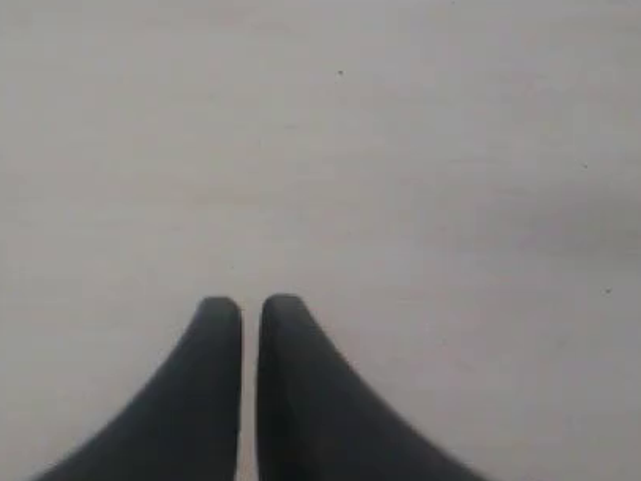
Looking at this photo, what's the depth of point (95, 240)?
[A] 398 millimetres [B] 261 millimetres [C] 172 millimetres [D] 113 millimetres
[A]
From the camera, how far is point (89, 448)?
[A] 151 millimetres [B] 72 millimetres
[B]
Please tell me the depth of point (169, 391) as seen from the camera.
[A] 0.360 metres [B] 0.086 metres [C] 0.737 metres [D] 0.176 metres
[B]
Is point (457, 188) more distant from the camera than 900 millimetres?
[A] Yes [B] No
[B]
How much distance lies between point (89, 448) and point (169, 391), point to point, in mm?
15 millimetres.
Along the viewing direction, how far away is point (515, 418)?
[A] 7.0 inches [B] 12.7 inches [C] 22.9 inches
[B]
